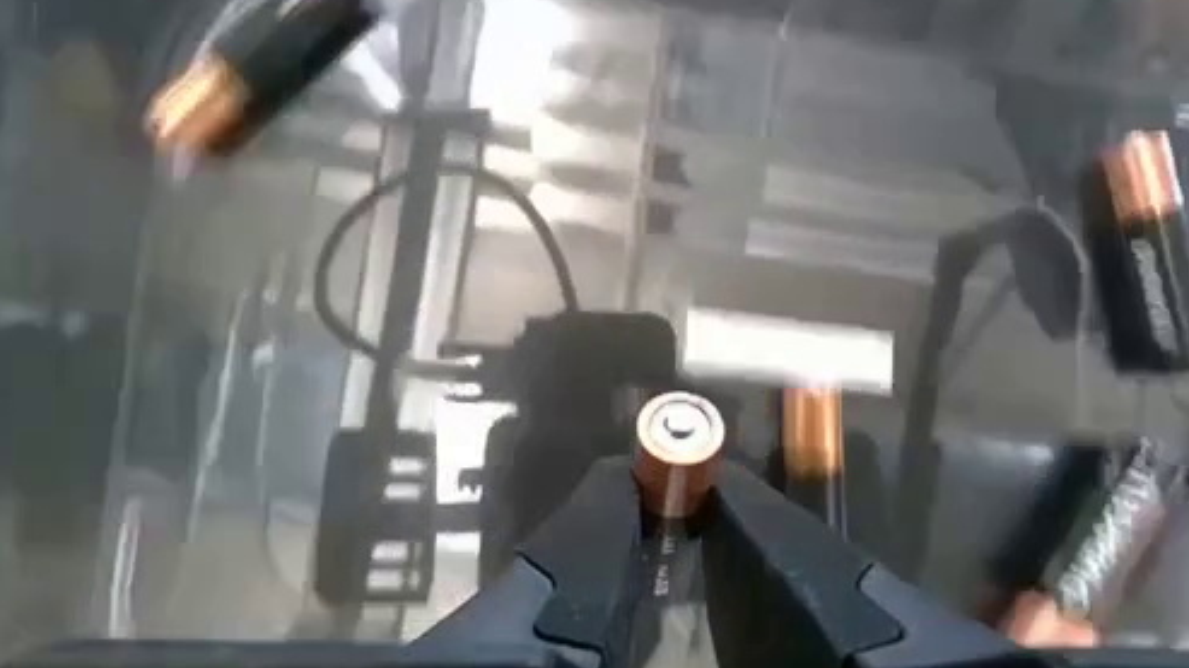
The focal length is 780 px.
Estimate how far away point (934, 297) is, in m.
0.14
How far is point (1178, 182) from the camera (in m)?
0.14
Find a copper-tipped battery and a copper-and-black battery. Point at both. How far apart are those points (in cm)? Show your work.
Copper-tipped battery: pixel (678, 420), depth: about 9.7 cm
Copper-and-black battery: pixel (1161, 334), depth: about 13.7 cm
Offset in the image plane: about 9.1 cm
Depth offset = 13.7 - 9.7 = 4.0 cm
Straight-line distance = sqrt(offset in the image plane^2 + depth offset^2) = sqrt(9.1^2 + 4.0^2) = 9.9 cm
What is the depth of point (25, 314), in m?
0.13
